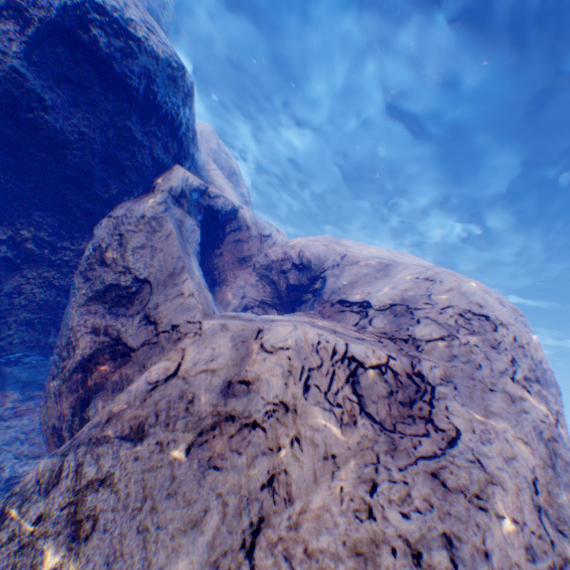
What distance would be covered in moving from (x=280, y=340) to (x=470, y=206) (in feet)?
45.0

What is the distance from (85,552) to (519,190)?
14606 mm

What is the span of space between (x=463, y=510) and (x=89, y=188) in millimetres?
5314

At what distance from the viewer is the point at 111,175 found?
4.29 meters

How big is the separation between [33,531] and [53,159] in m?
3.95

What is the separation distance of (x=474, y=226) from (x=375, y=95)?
795 cm

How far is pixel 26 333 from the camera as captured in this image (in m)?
4.56

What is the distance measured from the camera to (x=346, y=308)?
448 cm

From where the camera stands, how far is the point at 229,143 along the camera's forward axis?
16.4m

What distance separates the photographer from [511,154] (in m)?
10.2

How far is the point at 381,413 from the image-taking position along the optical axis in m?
2.72

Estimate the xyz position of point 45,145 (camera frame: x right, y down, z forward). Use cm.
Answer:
(-295, -172, 367)

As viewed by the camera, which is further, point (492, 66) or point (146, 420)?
point (492, 66)

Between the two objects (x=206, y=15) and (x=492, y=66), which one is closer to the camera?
(x=492, y=66)

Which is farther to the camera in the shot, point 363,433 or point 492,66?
point 492,66

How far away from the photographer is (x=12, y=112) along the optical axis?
337cm

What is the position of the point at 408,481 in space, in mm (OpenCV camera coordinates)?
(898, 1428, 2236)

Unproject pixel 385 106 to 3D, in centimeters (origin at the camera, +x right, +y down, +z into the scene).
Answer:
(341, -607, 1044)

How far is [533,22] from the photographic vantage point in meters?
6.98

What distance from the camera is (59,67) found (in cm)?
338

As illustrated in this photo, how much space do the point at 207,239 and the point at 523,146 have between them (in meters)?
10.5

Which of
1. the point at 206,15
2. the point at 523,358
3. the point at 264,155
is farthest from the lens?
the point at 264,155

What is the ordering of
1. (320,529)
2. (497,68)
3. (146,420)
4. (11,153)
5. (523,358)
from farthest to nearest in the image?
(497,68), (11,153), (523,358), (146,420), (320,529)
